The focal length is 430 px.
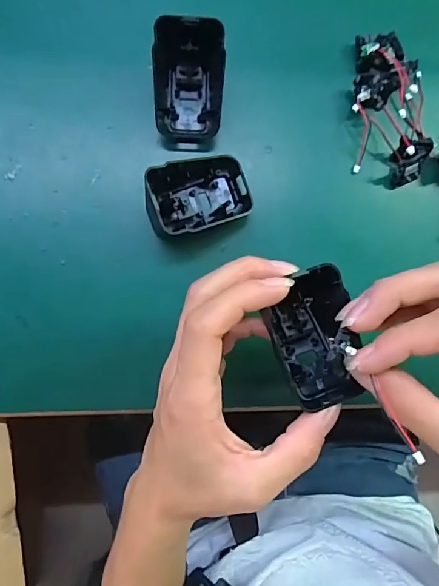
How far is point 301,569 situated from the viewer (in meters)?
0.327

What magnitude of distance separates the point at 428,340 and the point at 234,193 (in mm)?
166

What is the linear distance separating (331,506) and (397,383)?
227 millimetres

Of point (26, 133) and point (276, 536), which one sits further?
point (276, 536)

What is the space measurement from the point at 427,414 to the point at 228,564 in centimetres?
22.7

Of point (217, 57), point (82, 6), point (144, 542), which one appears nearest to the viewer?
point (144, 542)

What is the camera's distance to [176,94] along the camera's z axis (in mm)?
303

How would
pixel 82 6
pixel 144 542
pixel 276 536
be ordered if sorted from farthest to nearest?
1. pixel 276 536
2. pixel 82 6
3. pixel 144 542

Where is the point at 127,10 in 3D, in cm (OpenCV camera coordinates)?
(-6.7, -20.6, 31.7)

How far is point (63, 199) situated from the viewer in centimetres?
29.6

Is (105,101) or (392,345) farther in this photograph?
(105,101)

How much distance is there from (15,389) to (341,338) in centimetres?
23.3

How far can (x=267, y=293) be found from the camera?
0.197m

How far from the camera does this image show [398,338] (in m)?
0.190

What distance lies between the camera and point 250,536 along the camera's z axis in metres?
0.351

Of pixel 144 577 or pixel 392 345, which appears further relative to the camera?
pixel 144 577

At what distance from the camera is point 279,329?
0.241 metres

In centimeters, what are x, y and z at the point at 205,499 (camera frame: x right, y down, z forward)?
(-0.7, 10.0, 21.2)

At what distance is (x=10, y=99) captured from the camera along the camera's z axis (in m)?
0.293

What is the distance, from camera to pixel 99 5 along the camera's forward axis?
1.018ft

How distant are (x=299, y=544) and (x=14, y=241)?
30.6 cm

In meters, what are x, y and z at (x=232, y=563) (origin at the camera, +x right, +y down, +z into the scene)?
(0.010, 0.210, 0.338)

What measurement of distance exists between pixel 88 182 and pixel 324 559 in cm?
32.7
